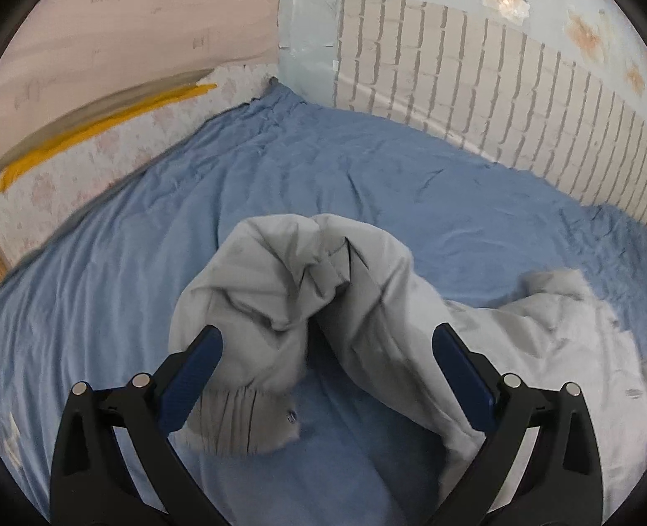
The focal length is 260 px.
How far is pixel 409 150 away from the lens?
73.6cm

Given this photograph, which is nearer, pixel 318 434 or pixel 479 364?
pixel 479 364

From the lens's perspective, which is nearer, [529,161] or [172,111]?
[172,111]

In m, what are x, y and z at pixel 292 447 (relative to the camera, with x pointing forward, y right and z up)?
(0.184, -0.028, -0.164)

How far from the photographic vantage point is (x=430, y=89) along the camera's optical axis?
0.791 metres

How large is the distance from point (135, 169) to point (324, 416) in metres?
0.739

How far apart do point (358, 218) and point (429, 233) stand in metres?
0.139

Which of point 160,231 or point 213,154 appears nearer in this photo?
point 160,231

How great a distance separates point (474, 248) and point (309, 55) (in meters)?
1.052

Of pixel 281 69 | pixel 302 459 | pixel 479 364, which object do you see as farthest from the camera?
pixel 281 69

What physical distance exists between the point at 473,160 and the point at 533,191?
0.252 m

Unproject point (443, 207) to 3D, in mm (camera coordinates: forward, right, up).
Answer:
(517, 266, 122)

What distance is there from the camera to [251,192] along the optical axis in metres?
0.492

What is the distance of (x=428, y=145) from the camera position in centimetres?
78.5

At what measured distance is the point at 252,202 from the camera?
467 millimetres

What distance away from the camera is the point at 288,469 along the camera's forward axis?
0.549 feet

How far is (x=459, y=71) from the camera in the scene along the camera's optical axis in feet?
2.231

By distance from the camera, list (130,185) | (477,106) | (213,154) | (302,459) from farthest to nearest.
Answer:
1. (477,106)
2. (213,154)
3. (130,185)
4. (302,459)

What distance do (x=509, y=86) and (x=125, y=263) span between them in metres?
1.292

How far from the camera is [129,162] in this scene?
1.664ft

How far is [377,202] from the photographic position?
507mm

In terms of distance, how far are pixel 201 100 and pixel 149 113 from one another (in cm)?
20.6

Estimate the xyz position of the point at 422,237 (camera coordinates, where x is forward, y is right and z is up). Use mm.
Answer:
(438, 179, 45)
